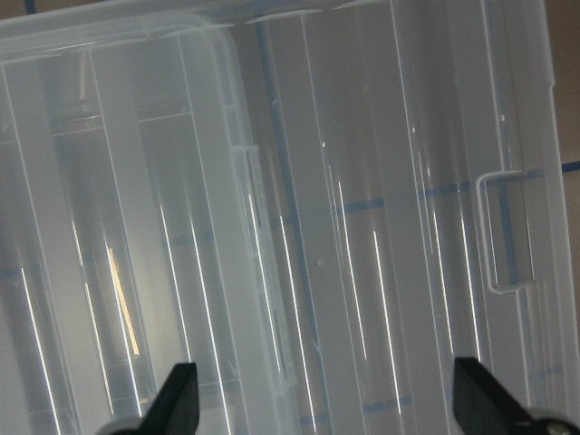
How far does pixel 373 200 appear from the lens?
481 mm

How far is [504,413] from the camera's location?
111 mm

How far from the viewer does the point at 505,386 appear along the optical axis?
1.633 ft

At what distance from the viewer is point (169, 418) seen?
11.3 cm

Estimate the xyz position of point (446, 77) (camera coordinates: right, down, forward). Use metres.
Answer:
(0.170, -0.155, 0.472)

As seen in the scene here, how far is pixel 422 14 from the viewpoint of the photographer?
0.465 metres

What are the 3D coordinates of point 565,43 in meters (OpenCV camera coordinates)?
(0.307, -0.195, 0.472)

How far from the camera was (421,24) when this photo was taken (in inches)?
18.36

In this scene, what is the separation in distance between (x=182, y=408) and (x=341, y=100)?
1.315ft

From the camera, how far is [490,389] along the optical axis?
123 millimetres

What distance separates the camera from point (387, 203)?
1.580 feet

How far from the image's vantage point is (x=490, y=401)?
0.118 m

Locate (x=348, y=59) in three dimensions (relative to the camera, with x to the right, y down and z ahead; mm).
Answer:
(59, -173, 467)
